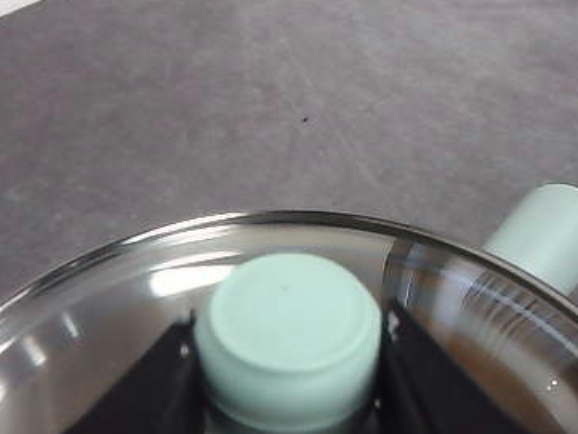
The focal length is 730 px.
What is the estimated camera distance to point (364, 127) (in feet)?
1.611

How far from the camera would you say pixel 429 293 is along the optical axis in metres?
0.168

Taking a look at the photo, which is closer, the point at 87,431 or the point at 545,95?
the point at 87,431

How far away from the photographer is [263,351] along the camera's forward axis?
102 millimetres

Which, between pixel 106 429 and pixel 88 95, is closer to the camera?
pixel 106 429

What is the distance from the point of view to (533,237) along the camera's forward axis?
23.8 centimetres

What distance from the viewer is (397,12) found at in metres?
0.629

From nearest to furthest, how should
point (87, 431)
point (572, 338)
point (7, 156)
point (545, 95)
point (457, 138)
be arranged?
point (87, 431)
point (572, 338)
point (7, 156)
point (457, 138)
point (545, 95)

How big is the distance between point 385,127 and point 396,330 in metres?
0.394

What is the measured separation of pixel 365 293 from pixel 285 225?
7.0cm

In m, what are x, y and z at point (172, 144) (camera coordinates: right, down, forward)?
(-0.076, -0.047, 0.468)

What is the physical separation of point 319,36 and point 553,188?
0.366 meters

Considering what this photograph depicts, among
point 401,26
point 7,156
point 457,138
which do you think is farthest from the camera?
point 401,26

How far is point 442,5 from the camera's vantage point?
640 mm

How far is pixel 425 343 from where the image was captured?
10.5 cm

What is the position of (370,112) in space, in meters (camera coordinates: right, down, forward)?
(0.057, -0.073, 0.505)

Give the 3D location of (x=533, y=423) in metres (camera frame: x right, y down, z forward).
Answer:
(0.049, 0.041, 0.151)

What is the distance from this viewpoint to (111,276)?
0.557 ft

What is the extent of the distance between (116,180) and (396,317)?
0.350 metres

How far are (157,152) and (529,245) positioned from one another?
282mm

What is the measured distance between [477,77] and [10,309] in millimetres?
454

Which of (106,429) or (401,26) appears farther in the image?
(401,26)

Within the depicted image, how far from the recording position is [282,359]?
3.98 inches
